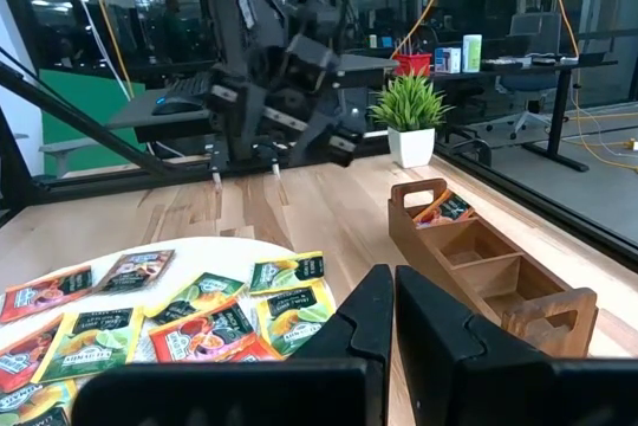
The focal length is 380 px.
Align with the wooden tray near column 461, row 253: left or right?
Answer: Right.
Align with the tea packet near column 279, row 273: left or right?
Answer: Left.
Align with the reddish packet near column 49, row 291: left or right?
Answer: Left.
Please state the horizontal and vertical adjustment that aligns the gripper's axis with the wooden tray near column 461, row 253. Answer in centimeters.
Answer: Right by 9.6 centimeters, down by 12.7 centimeters.
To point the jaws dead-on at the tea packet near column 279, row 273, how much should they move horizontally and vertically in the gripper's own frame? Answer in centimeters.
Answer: Left by 9.7 centimeters, down by 14.2 centimeters.
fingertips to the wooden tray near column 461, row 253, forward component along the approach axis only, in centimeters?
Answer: ~27.4 centimeters.
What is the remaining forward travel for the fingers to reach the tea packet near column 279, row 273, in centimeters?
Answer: ~25.6 centimeters.
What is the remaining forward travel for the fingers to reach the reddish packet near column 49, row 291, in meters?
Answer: ~0.241 meters.
